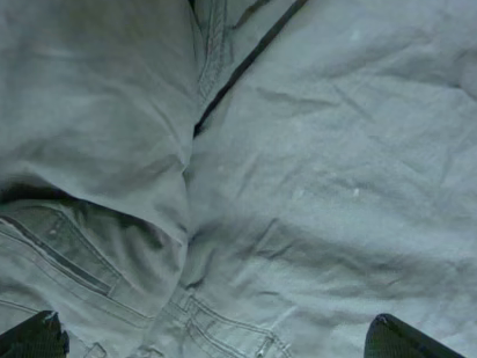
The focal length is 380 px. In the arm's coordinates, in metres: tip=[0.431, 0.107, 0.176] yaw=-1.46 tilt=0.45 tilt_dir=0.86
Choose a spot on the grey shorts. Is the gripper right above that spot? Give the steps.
Grey shorts: pixel (371, 191)
Where the gripper would land: (296, 218)
Gap right in the picture ~ 0.049 m
Gap up in the picture ~ 0.022 m
Picture right, in the arm's axes = (cos(yaw), sin(yaw)) = (cos(-1.46), sin(-1.46)) = (0.111, -0.994)
Picture up, in the arm's axes = (-sin(yaw), cos(yaw)) = (0.994, 0.111)
Move = gap right * picture right + gap up * picture up = 0.049 * (0.111, -0.994) + 0.022 * (0.994, 0.111) = (0.027, -0.046) m
Target = tip + move = (0.431, 0.107) + (0.027, -0.046) = (0.458, 0.061) m
Length of the move = sqrt(0.027**2 + (-0.046)**2) = 0.053 m
Lined up (within 0.02 m)? 0.053 >= 0.02, so no
